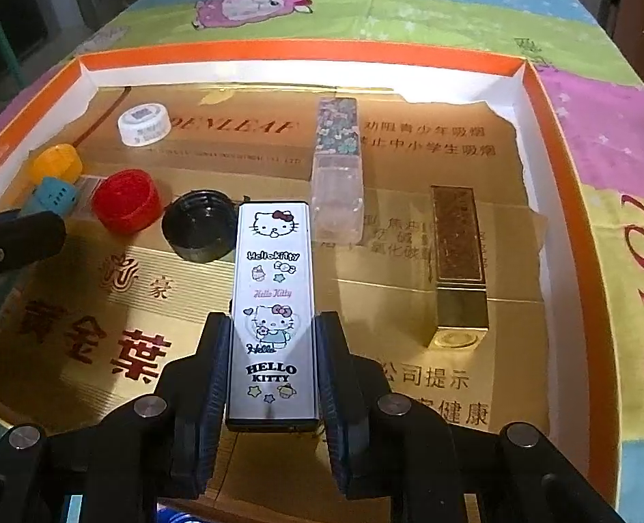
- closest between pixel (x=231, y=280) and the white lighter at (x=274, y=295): The white lighter at (x=274, y=295)
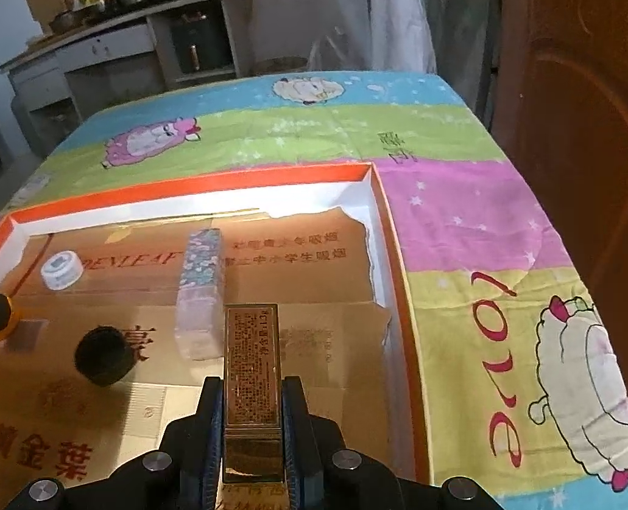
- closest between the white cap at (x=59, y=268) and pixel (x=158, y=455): Pixel (x=158, y=455)
